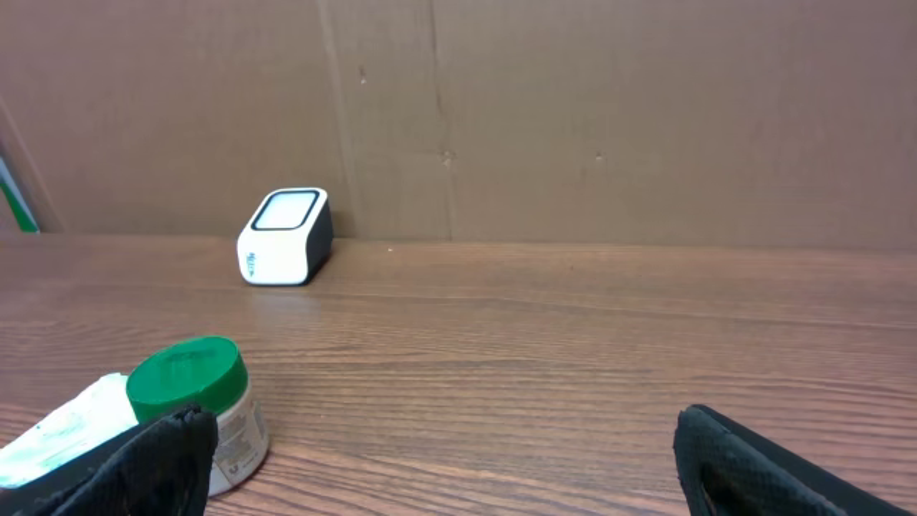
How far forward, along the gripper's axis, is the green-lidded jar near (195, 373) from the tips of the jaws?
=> About 6 in.
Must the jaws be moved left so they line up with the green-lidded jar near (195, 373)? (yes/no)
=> yes
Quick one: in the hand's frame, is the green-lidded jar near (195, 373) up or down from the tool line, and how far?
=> 4 in down.
